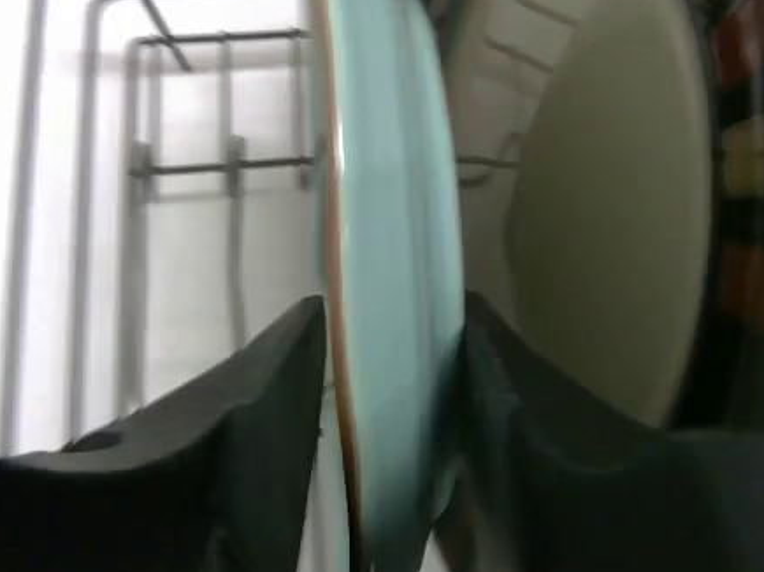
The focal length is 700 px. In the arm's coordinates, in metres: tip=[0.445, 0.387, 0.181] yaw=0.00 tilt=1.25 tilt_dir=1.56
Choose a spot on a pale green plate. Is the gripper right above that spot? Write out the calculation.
Pale green plate: at (387, 200)
Going straight down, the gripper lands at: (391, 312)
Offset right in the image ≈ 0.001 m
Offset up in the image ≈ 0.006 m
Image right, in the arm's axes = (cos(yaw), sin(yaw)) = (cos(0.00), sin(0.00)) = (1.000, 0.000)
Image up, in the arm's axes = (-sin(yaw), cos(yaw)) = (0.000, 1.000)
Move = offset right · image right + offset up · image up = 0.001 · (1.000, 0.000) + 0.006 · (0.000, 1.000) = (0.001, 0.006) m
New position = tip + move = (0.445, 0.387) + (0.001, 0.006) = (0.446, 0.393) m
Distance to move = √(0.001² + 0.006²) = 0.006 m
Lined up (within 0.02 m)? 0.006 < 0.02, so yes
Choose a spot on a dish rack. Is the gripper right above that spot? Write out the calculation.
Dish rack: at (46, 60)
Going straight down, the gripper lands at: (391, 312)
Offset right in the image ≈ -0.164 m
Offset up in the image ≈ 0.154 m
Image right, in the arm's axes = (cos(yaw), sin(yaw)) = (cos(0.00), sin(0.00)) = (1.000, 0.000)
Image up, in the arm's axes = (-sin(yaw), cos(yaw)) = (0.000, 1.000)
Move = offset right · image right + offset up · image up = -0.164 · (1.000, 0.000) + 0.154 · (0.000, 1.000) = (-0.164, 0.154) m
New position = tip + move = (0.445, 0.387) + (-0.164, 0.154) = (0.281, 0.541) m
Distance to move = √((-0.164)² + 0.154²) = 0.225 m
Lined up (within 0.02 m)? 0.225 ≥ 0.02, so no
